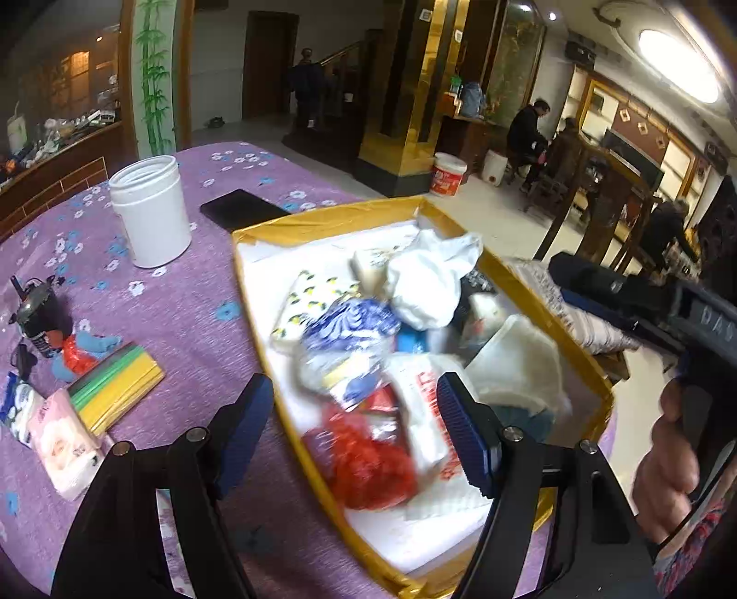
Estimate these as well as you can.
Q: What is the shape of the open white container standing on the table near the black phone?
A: Cylindrical
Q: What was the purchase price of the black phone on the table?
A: The photo cannot show that.
Q: What depth would a depth sensor at the camera report for the green-yellow pack near (115, 387)? Tell me briefly.
A: 14.6cm or so.
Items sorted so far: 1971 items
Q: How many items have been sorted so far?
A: 1971 items
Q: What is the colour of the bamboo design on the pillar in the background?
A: Green
Q: I'm trying to tell which is farther from the camera, the black phone near (242, 210) or the white jar near (150, 212). Tell me briefly.
A: the black phone
